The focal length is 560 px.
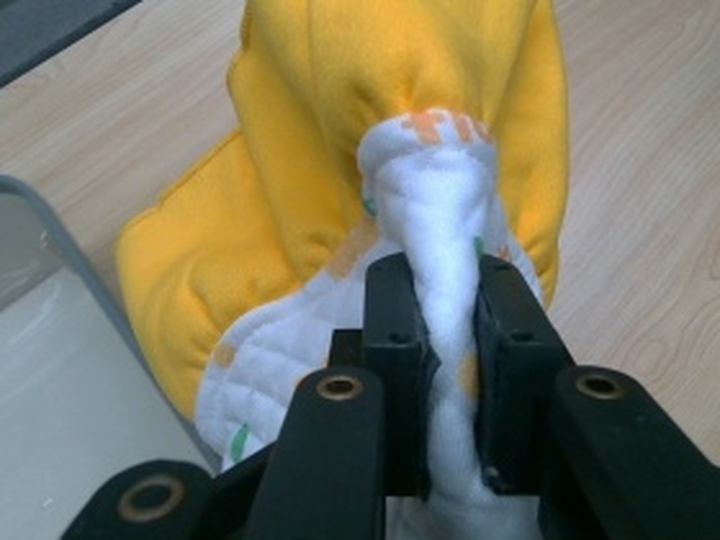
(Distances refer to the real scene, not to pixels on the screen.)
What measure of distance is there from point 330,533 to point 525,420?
3.7cm

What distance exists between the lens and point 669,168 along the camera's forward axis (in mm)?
352

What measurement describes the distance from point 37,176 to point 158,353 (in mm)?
290

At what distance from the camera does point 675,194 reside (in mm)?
343

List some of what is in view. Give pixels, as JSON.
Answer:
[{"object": "yellow cloth", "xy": [351, 75]}]

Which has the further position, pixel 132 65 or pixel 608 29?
pixel 132 65

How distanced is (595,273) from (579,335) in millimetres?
41

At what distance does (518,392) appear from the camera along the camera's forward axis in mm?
76

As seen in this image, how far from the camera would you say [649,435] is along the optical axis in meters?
0.060

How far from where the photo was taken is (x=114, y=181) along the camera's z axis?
38.7 centimetres

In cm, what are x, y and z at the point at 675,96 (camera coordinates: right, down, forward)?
(21.8, -12.0, 37.5)

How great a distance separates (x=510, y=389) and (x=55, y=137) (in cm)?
42.5

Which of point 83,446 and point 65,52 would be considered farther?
point 65,52

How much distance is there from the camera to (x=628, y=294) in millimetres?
319

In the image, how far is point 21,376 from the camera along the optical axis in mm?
332

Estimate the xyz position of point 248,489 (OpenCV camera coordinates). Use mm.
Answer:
(-14, 27, 69)

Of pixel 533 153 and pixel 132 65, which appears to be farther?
pixel 132 65

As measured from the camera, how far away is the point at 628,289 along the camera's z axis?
0.321 metres
